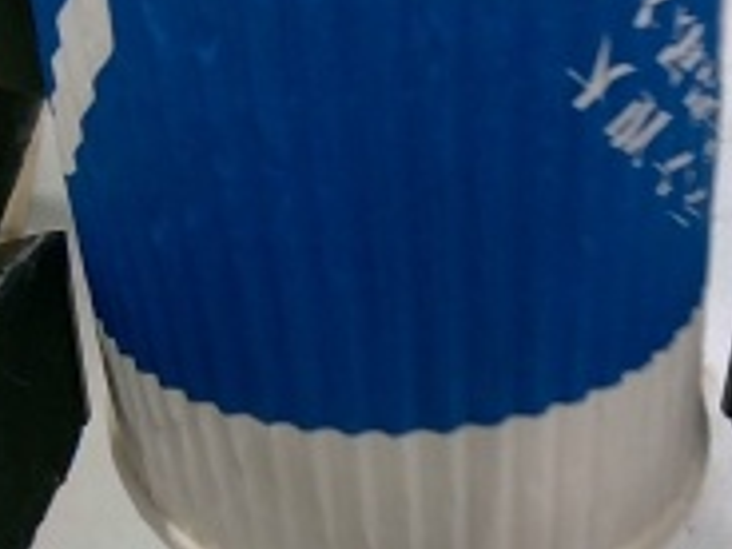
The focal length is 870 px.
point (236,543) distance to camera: 9.3 centimetres
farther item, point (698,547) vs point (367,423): Point (698,547)
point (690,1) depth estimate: 7.3 centimetres
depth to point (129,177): 8.0 centimetres
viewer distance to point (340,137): 7.1 centimetres
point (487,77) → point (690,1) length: 1.9 centimetres
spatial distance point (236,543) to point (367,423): 2.4 centimetres
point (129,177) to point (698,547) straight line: 17.9 centimetres
